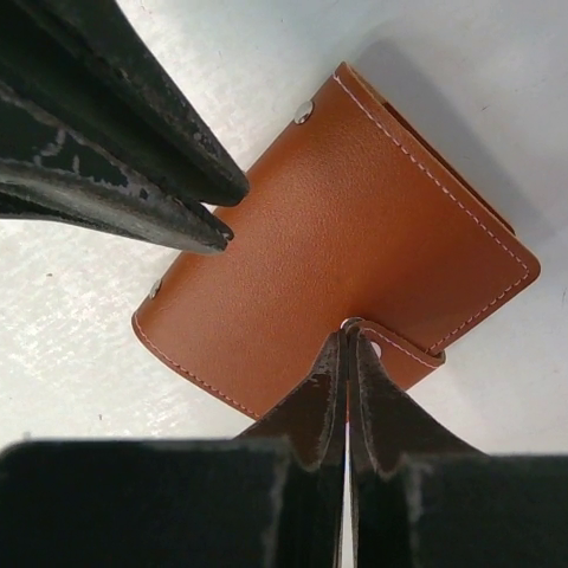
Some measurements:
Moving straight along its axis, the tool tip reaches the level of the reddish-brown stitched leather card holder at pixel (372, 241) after 1.6 cm.
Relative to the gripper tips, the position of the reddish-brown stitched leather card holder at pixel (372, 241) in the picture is higher.
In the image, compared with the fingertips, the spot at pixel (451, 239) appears higher.
